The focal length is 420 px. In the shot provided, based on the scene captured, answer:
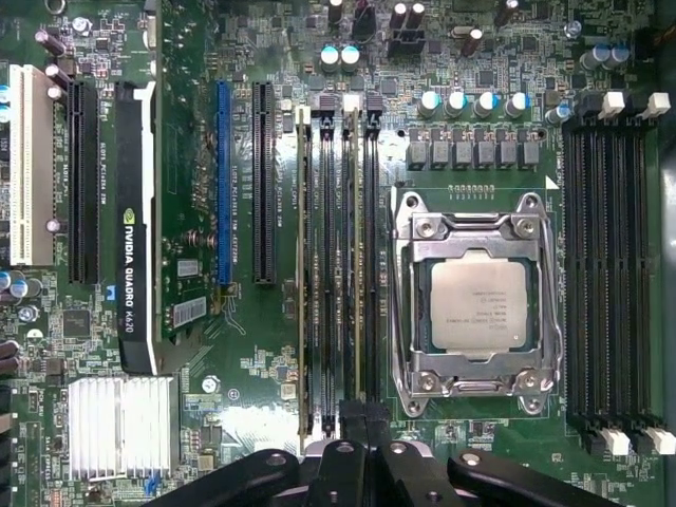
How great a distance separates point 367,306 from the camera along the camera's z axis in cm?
19.1

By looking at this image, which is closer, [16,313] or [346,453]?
[346,453]

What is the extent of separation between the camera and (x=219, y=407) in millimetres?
191

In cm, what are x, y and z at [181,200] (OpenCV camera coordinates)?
(-5.1, -2.0, 13.7)

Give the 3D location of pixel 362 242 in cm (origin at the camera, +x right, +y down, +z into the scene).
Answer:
(1.2, -0.8, 19.2)

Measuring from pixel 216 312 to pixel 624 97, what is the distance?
0.662ft

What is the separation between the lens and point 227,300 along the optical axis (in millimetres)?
192

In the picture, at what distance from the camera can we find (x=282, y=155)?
0.19 metres

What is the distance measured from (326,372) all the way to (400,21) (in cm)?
16.2

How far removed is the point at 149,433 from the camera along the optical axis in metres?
0.18

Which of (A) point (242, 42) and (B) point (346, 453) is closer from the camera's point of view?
(B) point (346, 453)

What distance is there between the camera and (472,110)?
19.5 cm

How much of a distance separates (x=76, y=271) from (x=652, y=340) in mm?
266

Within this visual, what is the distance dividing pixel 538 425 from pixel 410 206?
0.387ft

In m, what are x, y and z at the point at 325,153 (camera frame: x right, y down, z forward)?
(-0.005, -0.048, 0.191)

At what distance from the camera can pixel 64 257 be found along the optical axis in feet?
0.62

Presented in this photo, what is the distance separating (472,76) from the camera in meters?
0.20

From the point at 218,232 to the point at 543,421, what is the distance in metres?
0.17

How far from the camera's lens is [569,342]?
19.2 cm

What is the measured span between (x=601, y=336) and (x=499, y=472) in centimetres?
12.6

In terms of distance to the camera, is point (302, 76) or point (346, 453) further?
point (302, 76)
